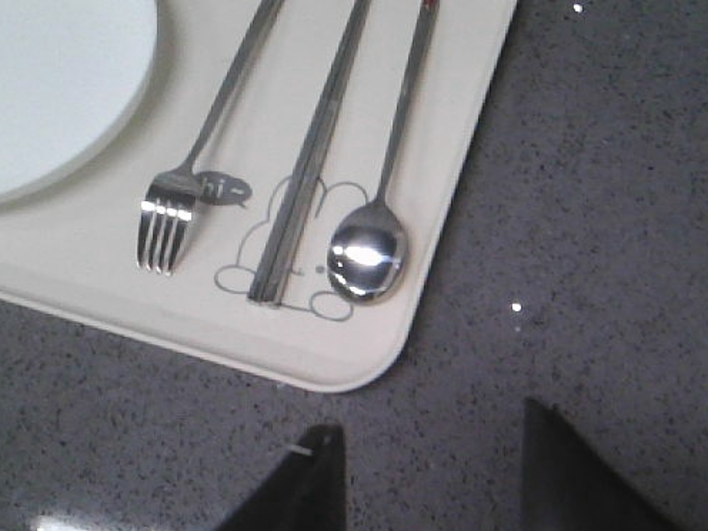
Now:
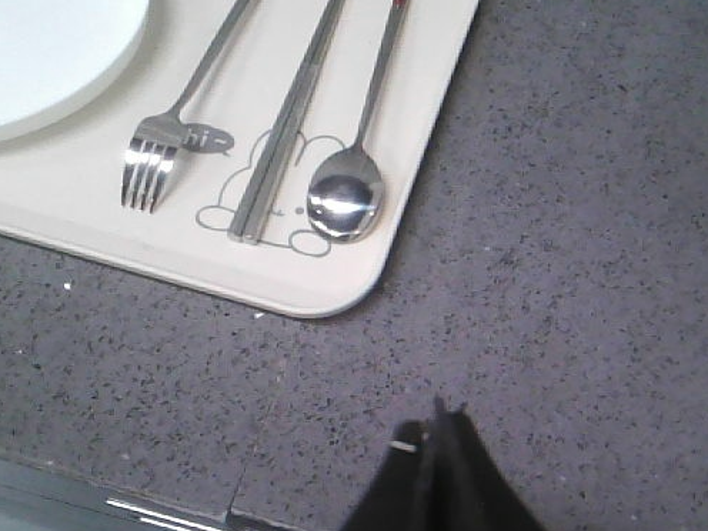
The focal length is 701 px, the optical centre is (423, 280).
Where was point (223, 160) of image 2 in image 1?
[241, 213]
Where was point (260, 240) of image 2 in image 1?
[280, 303]
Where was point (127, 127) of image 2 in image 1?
[142, 178]
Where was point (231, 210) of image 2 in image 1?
[251, 270]
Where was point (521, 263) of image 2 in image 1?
[552, 324]
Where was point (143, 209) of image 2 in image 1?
[161, 270]
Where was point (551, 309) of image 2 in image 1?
[583, 375]
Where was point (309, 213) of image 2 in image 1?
[329, 272]
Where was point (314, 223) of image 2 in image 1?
[335, 283]
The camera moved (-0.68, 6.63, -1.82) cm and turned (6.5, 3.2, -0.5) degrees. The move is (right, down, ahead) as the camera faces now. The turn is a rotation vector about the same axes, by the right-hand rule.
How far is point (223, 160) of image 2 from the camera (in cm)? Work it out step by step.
In image 1: (241, 213)
Lens distortion: small
Corrected for the turn = (241, 213) rotated by (-6.5, -3.2, 0.5) degrees = (200, 291)
Shift in y = 291 - 160 = 131 px
Pixels from centre = 291 - 280 = 11 px
Depth = (focal length × move down - pixels from centre × move ahead) / shift = (701 × 6.63 - 11 × (-1.82)) / 131 = (4647.63 - (-20.02)) / 131 = 4667.65 / 131 = 35.6 cm
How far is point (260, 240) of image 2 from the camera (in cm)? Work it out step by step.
In image 1: (280, 303)
Lens distortion: small
Corrected for the turn = (280, 303) rotated by (-6.5, -3.2, 0.5) degrees = (236, 383)
Shift in y = 383 - 240 = 143 px
Pixels from centre = 383 - 280 = 103 px
Depth = (focal length × move down - pixels from centre × move ahead) / shift = (701 × 6.63 - 103 × (-1.82)) / 143 = (4647.63 - (-187.46)) / 143 = 4835.09 / 143 = 33.8 cm
